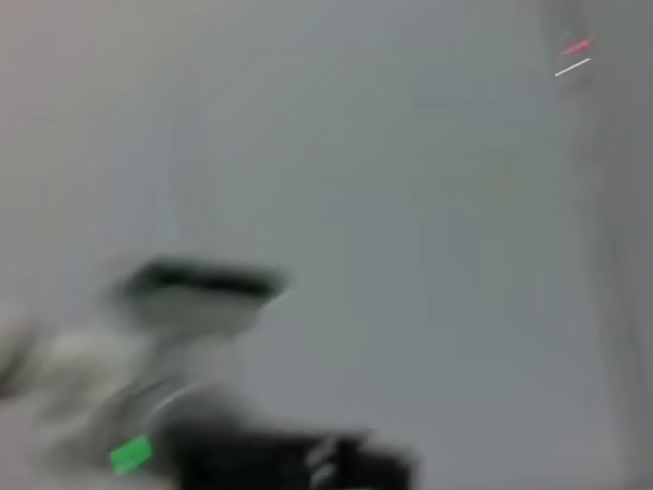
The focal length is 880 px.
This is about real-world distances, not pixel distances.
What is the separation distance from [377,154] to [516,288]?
210mm

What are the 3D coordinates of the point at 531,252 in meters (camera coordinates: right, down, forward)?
(0.222, 0.008, 0.951)

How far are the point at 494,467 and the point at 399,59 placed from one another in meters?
0.44

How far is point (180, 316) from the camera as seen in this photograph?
0.60 meters

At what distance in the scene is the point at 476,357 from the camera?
0.94 m

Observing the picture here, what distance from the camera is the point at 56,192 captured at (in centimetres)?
85.9

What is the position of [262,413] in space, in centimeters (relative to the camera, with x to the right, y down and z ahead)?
(-6.4, 16.7, 89.3)

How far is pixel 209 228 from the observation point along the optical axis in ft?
2.90

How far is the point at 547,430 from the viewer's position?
951mm

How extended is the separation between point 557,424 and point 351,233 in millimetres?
308

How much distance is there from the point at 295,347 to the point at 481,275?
212 mm

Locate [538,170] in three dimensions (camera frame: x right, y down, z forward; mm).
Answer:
(232, -81, 954)

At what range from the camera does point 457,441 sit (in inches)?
36.74

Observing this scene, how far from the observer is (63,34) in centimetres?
86.2

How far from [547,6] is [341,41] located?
0.24 metres

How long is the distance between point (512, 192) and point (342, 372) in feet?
0.87

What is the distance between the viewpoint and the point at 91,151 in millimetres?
865

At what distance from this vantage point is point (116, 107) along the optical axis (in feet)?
2.85
